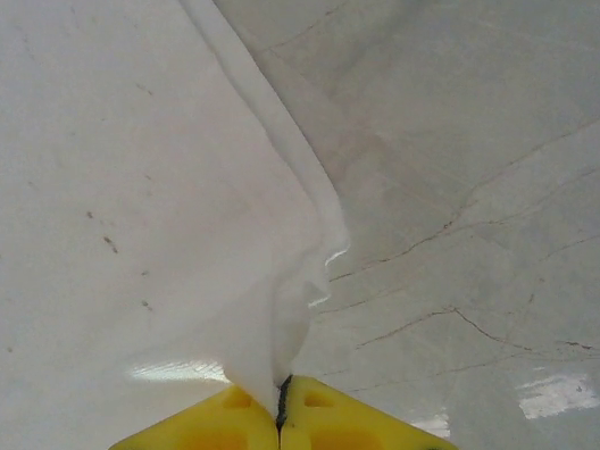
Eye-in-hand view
### Depth reading at the surface at (x=35, y=58)? I need it in mm.
184 mm

### Depth to the bare marble table near (x=482, y=190), please. I need it in mm.
150 mm

### If you measured straight from the surface at (x=535, y=440) to the surface at (x=155, y=10) with a ruler, what would you get? I need it in mm.
208 mm

### Could you tell me how far apart the surface at (x=35, y=58) and the bare marble table near (x=482, y=190) really are? I need it in mm.
186 mm

### Depth reading at the surface at (x=428, y=244)? I need it in mm.
156 mm

